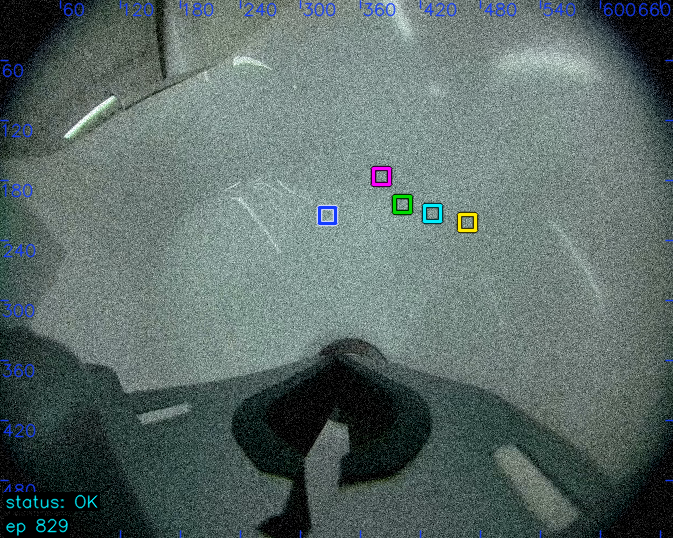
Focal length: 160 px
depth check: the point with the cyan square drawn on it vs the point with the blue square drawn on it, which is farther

point with the blue square drawn on it

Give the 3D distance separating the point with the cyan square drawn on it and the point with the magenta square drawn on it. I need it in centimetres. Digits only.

9.0

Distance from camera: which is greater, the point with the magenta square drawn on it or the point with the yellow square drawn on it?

point with the magenta square drawn on it

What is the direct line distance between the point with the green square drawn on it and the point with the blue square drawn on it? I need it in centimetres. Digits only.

11.6

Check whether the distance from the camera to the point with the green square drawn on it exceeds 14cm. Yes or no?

yes

